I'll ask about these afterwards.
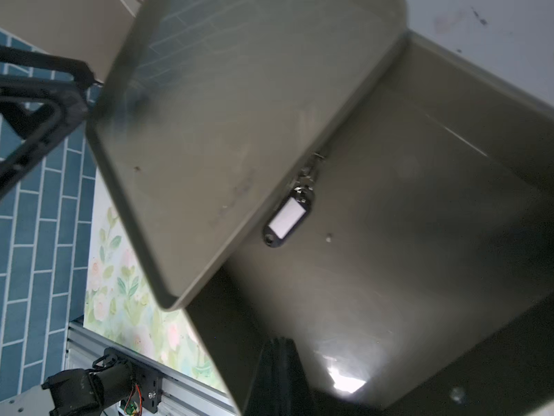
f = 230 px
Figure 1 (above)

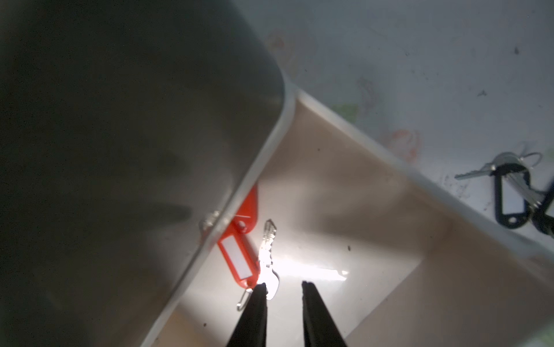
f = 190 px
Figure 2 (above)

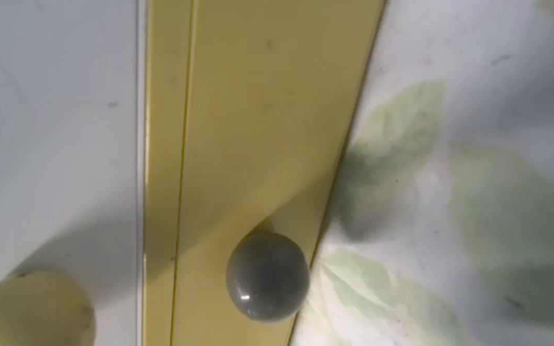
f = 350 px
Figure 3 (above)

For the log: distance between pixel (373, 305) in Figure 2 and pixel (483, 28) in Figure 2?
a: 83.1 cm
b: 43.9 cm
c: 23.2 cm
c: 23.2 cm

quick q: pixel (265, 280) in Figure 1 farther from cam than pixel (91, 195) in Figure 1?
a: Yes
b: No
b: No

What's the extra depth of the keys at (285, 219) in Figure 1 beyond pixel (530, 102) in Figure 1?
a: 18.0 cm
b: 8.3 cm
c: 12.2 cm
b: 8.3 cm

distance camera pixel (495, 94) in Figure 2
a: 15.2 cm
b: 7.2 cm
a: 15.2 cm

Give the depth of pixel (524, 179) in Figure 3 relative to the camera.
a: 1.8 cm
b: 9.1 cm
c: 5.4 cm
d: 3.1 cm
b: 9.1 cm

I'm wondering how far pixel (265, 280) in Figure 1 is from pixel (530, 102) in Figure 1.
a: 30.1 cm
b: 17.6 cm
b: 17.6 cm

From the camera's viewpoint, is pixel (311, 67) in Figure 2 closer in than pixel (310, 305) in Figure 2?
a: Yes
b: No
b: No

